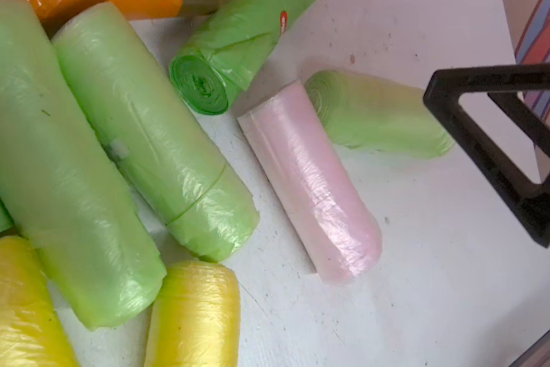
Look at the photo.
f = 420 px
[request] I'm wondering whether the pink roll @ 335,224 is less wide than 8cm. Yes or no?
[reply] yes
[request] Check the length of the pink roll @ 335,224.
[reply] approximately 12.5cm
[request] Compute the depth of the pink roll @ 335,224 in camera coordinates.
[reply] approximately 28.0cm
